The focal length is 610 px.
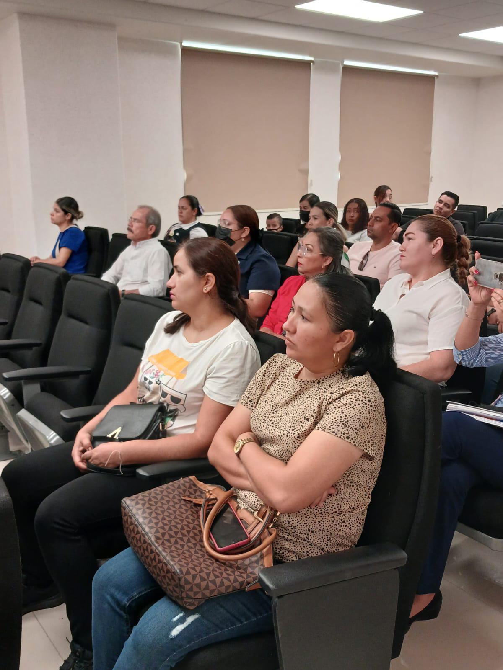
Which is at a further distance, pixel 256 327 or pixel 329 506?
pixel 256 327

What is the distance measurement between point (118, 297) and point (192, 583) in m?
1.50

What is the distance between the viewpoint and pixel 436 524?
1.63 meters

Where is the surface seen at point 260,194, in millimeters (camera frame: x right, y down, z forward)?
(121, -1806, 7770)

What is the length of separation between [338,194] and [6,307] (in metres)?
6.13

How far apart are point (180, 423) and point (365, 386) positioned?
687mm

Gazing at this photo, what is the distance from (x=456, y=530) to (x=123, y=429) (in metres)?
0.98

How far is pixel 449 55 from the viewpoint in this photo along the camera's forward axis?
8.20 m

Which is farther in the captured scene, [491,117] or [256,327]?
[491,117]

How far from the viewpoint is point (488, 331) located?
2.28 m

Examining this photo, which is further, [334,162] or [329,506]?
[334,162]

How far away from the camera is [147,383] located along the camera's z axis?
6.11 feet

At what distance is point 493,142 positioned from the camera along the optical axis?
33.6 ft

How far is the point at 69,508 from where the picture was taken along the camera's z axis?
1.58 metres

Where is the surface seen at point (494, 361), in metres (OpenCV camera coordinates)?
(0.76, 0.08, 1.89)

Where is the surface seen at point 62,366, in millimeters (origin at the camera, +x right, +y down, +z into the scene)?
(-750, 125, 2404)

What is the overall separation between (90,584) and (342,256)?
1.71 metres

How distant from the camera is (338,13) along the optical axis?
6109 millimetres

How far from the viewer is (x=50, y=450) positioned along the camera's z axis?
190 cm

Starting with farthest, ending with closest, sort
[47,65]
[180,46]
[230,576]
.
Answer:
[180,46] → [47,65] → [230,576]

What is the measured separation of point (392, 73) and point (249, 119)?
283 cm

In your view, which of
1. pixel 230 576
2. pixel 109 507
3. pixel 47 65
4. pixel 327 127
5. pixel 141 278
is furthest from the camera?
pixel 327 127

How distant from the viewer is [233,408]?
1650 millimetres
